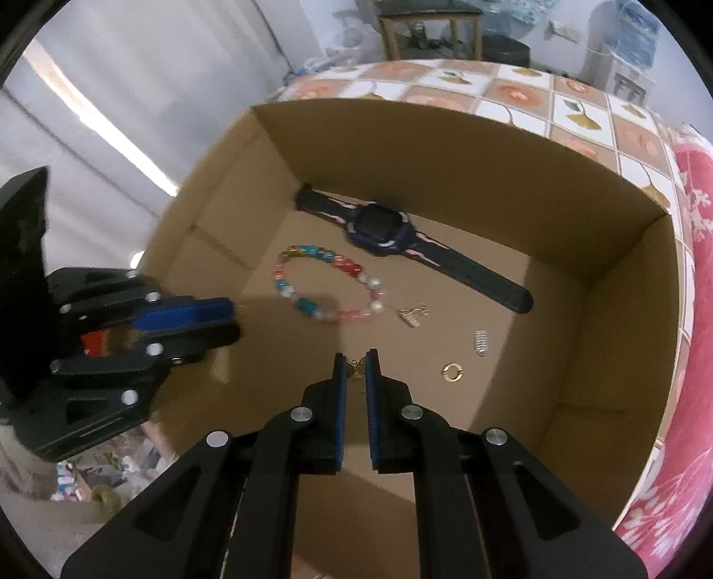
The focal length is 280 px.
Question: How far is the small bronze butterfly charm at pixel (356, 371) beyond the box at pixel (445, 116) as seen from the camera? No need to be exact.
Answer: 7 centimetres

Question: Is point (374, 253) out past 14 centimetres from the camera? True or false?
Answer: True

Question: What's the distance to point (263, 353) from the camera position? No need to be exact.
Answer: 22 centimetres

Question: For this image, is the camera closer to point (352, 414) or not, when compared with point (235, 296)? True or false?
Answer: True

